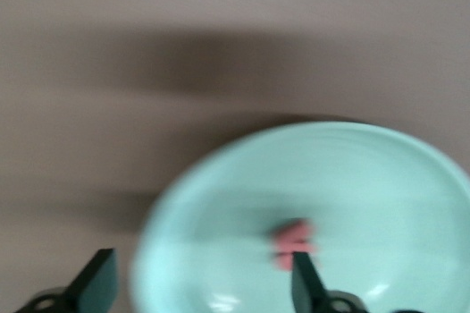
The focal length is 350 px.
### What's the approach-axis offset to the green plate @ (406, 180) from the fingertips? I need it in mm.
29 millimetres

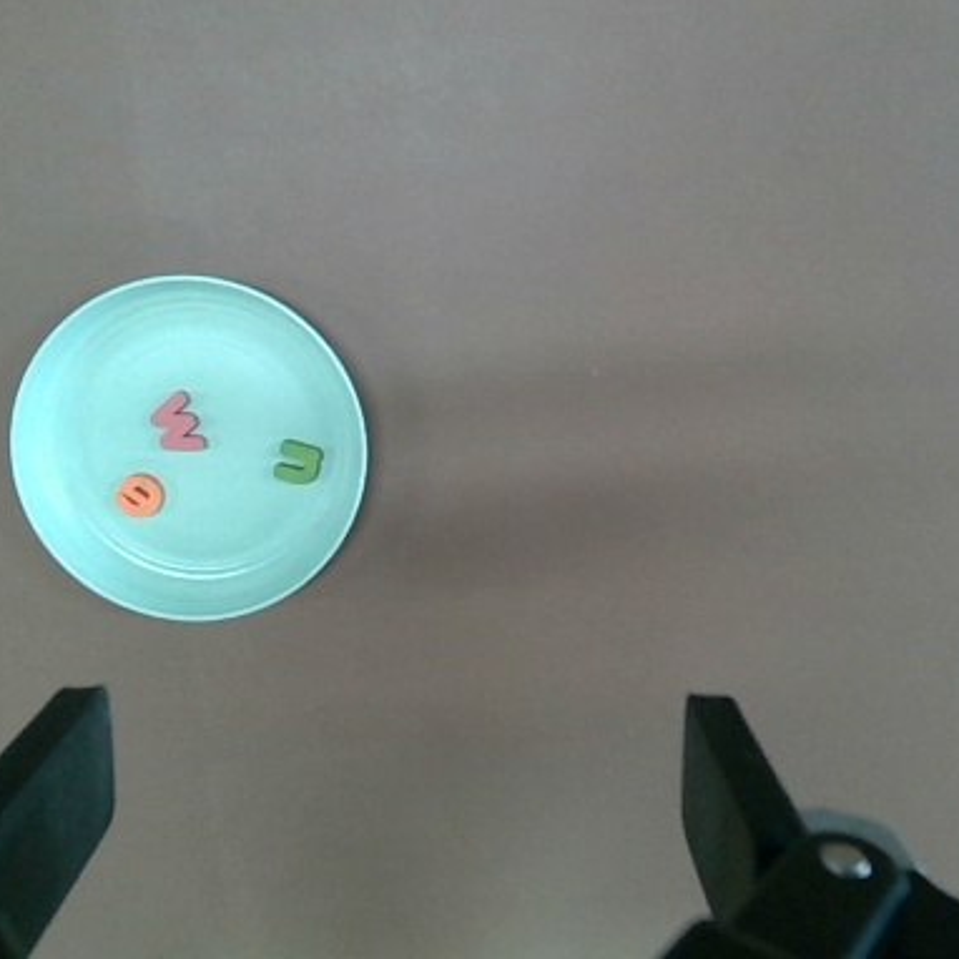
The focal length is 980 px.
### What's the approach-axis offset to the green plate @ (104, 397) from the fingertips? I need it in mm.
396 millimetres

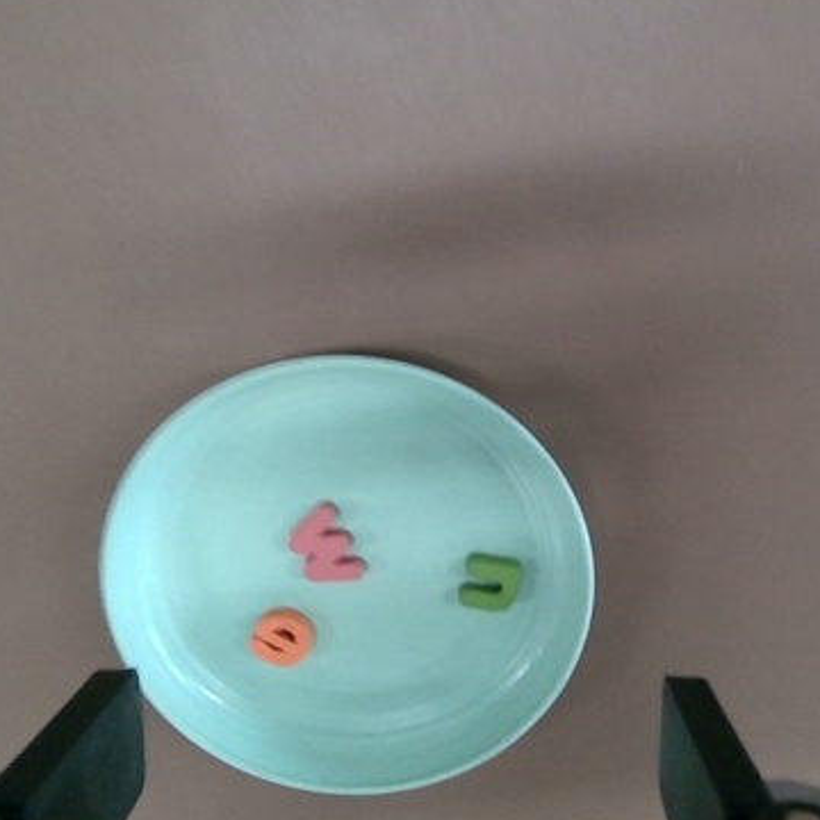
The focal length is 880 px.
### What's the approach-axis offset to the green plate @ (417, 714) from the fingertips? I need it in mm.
217 millimetres

